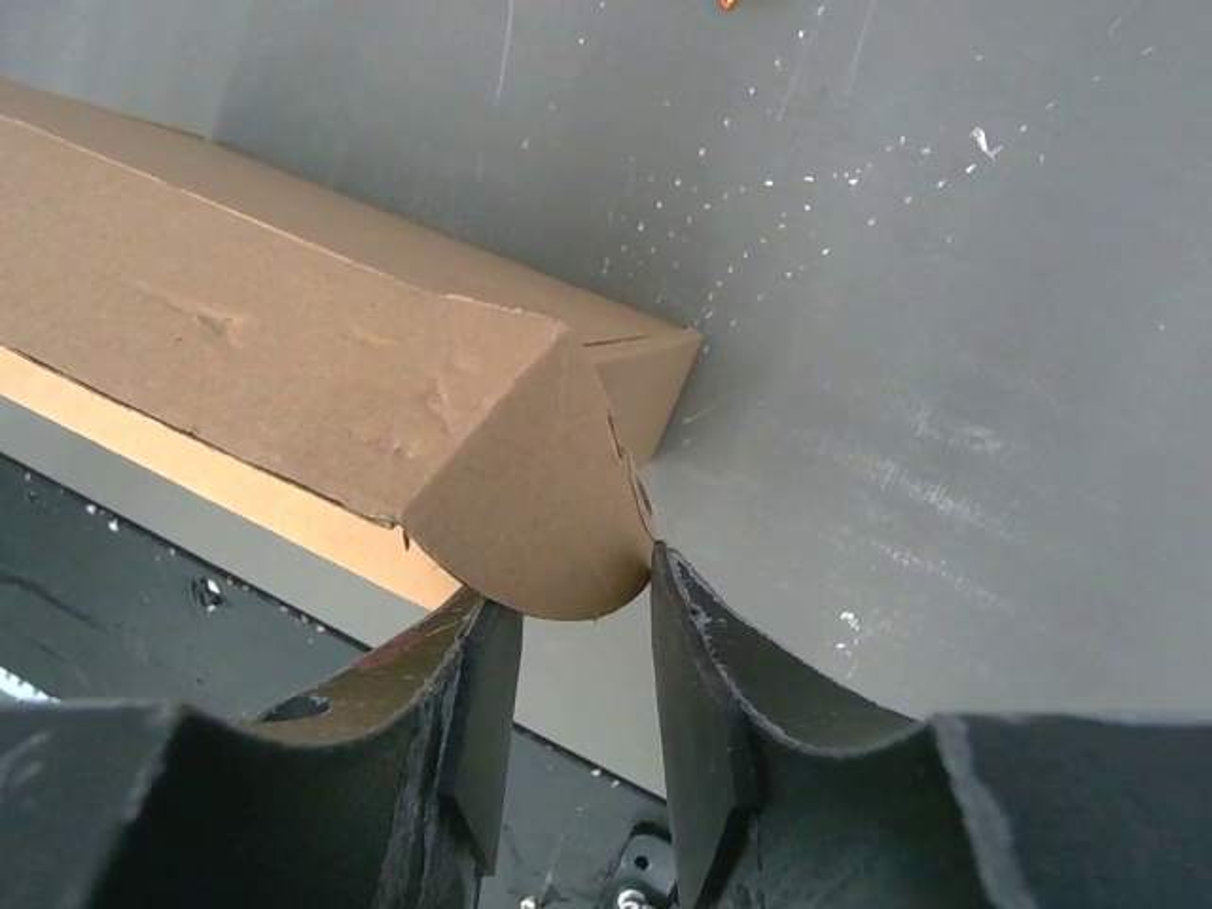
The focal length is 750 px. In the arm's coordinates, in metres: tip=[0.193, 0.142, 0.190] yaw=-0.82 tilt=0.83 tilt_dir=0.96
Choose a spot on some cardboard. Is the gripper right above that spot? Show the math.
Cardboard: pixel (267, 339)
Where the gripper would land: (587, 561)
Gap right in the image ~ -0.052 m
Gap up in the image ~ 0.042 m
Image right, in the arm's axes = (cos(yaw), sin(yaw)) = (cos(-0.82), sin(-0.82)) = (0.682, -0.731)
Image up, in the arm's axes = (-sin(yaw), cos(yaw)) = (0.731, 0.682)
Move = gap right * image right + gap up * image up = -0.052 * (0.682, -0.731) + 0.042 * (0.731, 0.682) = (-0.005, 0.067) m
Goal = tip + move = (0.193, 0.142) + (-0.005, 0.067) = (0.188, 0.209) m
Length of the move = sqrt((-0.005)**2 + 0.067**2) = 0.067 m
Lined up (within 0.02 m)? 0.067 >= 0.02, so no
